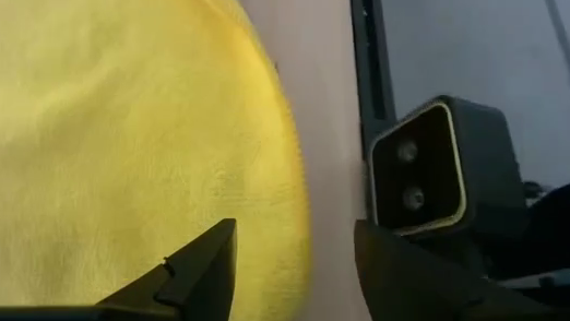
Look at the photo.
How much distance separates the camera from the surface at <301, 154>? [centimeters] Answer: 15.5 centimeters
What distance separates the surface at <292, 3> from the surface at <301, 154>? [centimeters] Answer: 8.4 centimeters
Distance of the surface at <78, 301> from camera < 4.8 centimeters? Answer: no
